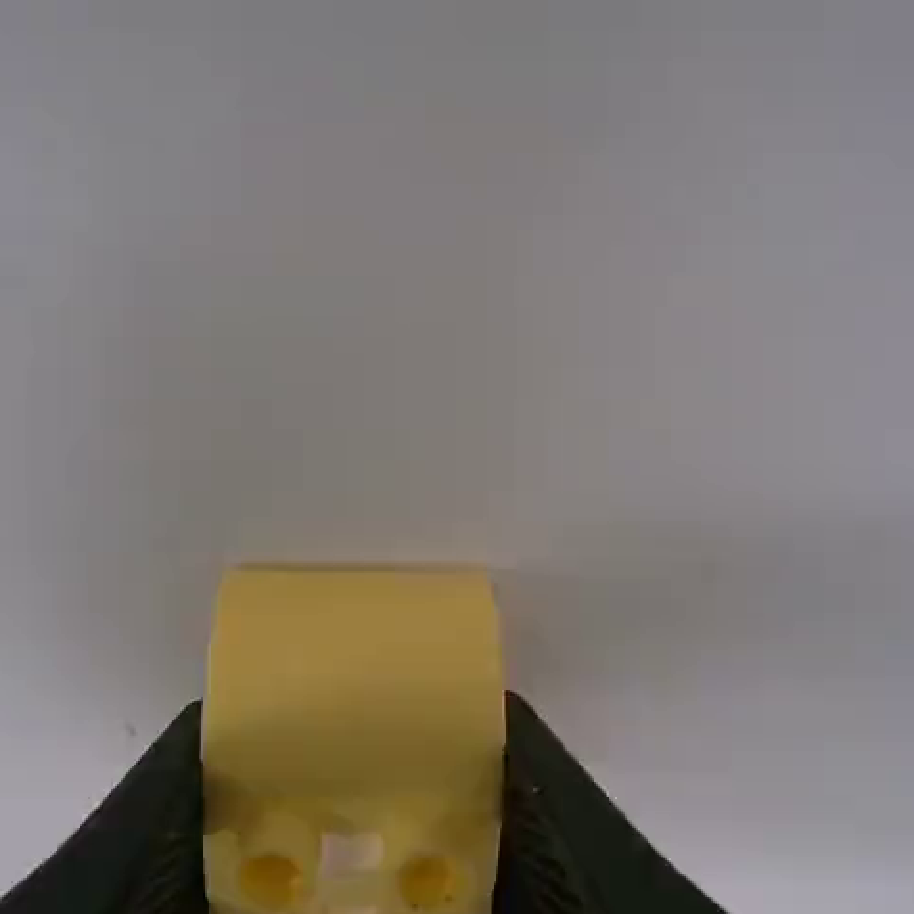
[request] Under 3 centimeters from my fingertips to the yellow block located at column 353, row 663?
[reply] yes
